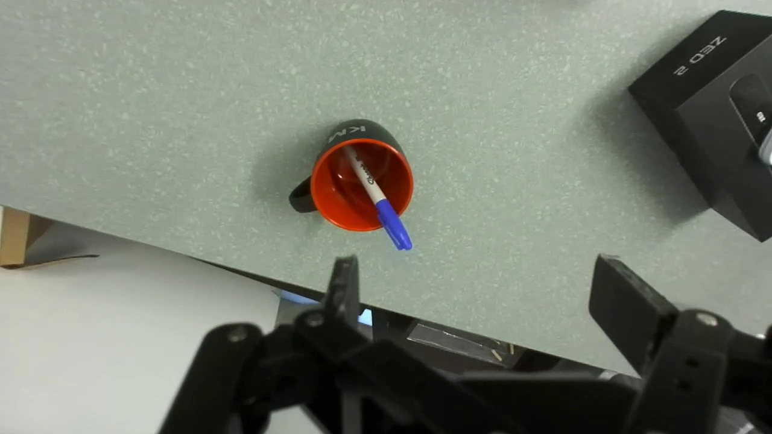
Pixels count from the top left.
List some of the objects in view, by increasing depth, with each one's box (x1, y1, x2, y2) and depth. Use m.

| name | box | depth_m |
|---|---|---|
| black box | [629, 11, 772, 241] | 0.372 |
| blue marker pen | [343, 146, 412, 250] | 0.387 |
| black and orange mug | [289, 119, 413, 231] | 0.434 |

